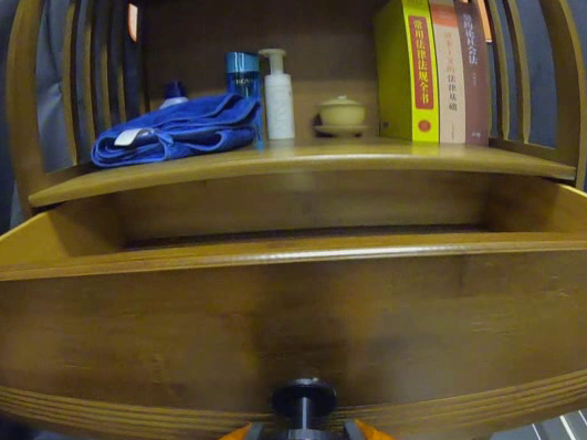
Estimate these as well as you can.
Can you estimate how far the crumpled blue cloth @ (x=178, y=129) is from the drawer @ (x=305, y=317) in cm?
33.4 cm
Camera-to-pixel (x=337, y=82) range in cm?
61.1 cm
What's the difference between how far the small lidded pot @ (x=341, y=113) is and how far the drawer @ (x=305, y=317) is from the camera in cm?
42.1 cm
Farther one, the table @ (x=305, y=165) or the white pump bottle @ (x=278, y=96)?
The white pump bottle
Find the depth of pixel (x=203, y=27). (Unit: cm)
58.2 cm
